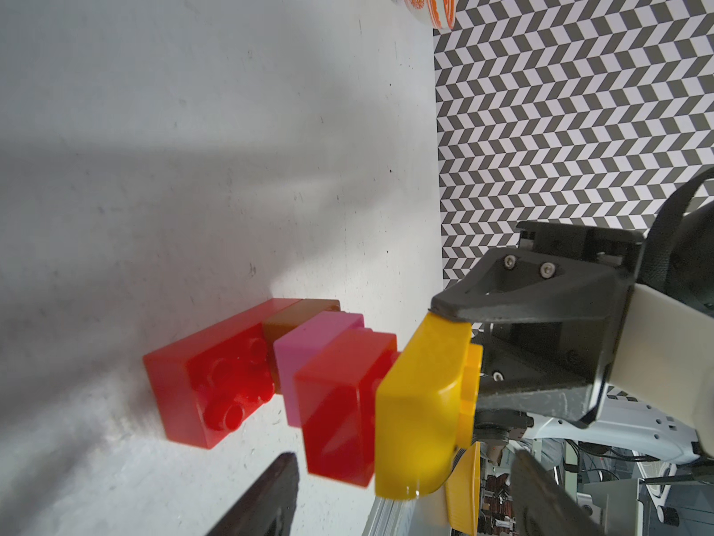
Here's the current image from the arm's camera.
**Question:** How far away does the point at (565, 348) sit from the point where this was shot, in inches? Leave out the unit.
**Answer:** 5.4

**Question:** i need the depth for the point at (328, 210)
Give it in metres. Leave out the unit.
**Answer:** 0.209

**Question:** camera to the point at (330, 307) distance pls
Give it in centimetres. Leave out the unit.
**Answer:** 14.1

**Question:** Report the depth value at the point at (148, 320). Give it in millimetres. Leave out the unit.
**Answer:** 104

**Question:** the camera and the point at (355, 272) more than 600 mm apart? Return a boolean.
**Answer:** False

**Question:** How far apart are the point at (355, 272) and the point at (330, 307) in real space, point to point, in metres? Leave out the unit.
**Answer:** 0.109

